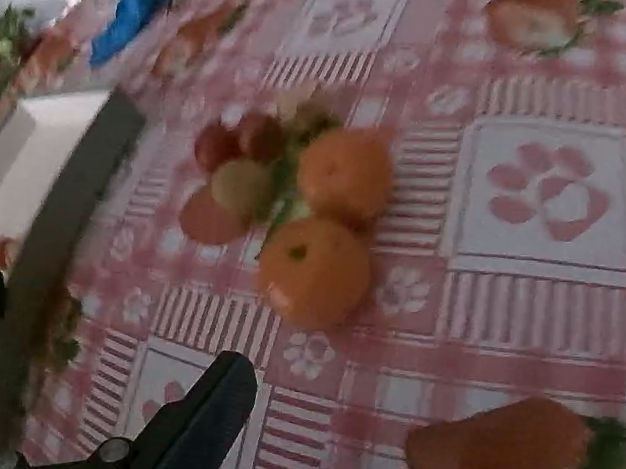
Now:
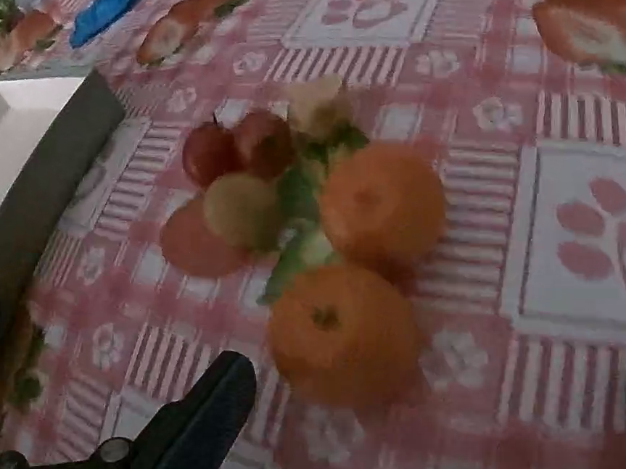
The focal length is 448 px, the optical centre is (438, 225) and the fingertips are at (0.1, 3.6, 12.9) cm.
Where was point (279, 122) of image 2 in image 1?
[270, 118]
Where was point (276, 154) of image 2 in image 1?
[269, 145]
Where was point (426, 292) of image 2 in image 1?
[382, 241]
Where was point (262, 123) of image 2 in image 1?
[258, 120]
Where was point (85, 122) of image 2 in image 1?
[111, 131]
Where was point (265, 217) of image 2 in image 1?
[261, 193]
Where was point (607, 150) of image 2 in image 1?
[537, 121]
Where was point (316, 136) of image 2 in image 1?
[299, 129]
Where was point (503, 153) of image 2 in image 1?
[449, 130]
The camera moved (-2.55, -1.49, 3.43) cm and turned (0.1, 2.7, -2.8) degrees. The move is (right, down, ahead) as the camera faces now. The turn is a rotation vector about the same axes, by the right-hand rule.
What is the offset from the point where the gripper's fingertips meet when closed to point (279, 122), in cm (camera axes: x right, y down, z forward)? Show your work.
Same point in image 1: (270, 118)
Lens distortion: too large to triangulate
Estimated depth ≈ 15.2 cm
Right of the camera ≈ -5.7 cm
Down from the camera ≈ -3.8 cm
From the fingertips = (right, down, depth) - fingertips = (-5.7, -3.8, 15.2) - (0.1, 3.6, 12.9) = (-5.8, -7.4, 2.3) cm
Between the fingers? no
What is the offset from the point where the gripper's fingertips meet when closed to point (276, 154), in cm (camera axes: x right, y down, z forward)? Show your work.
Same point in image 1: (269, 145)
Lens distortion: too large to triangulate
Estimated depth ≈ 15.4 cm
Right of the camera ≈ -5.9 cm
Down from the camera ≈ -2.6 cm
From the fingertips = (right, down, depth) - fingertips = (-5.9, -2.6, 15.4) - (0.1, 3.6, 12.9) = (-6.0, -6.2, 2.5) cm
Between the fingers? no
